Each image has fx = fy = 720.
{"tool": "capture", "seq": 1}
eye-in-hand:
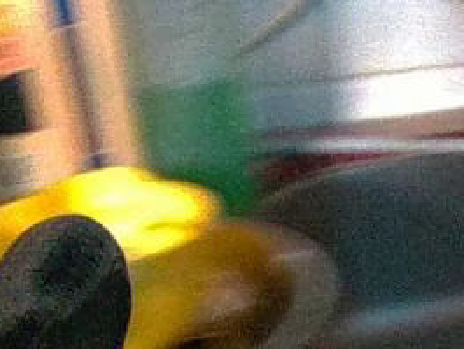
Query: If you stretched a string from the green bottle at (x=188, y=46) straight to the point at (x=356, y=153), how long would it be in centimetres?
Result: 18.7 cm.
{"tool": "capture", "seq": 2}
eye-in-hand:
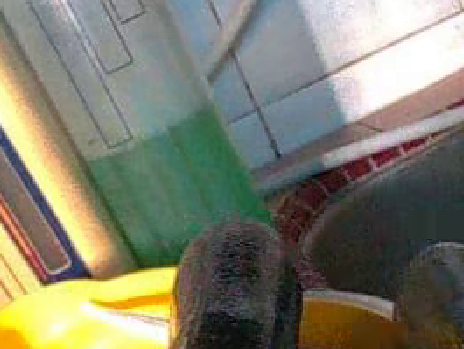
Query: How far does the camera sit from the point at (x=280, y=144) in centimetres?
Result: 47.8 cm.
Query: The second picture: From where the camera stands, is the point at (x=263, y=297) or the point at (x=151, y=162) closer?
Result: The point at (x=263, y=297).
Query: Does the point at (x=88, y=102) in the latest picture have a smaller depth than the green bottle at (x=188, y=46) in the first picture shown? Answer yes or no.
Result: Yes.
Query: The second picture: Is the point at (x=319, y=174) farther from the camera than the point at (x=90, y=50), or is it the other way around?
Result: The point at (x=319, y=174).
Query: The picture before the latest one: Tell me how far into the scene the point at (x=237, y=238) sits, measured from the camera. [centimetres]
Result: 32.4 cm.
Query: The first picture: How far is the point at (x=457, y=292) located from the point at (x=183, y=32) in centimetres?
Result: 31.7 cm.
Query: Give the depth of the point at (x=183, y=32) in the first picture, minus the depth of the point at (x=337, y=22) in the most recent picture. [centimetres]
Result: -8.7 cm.
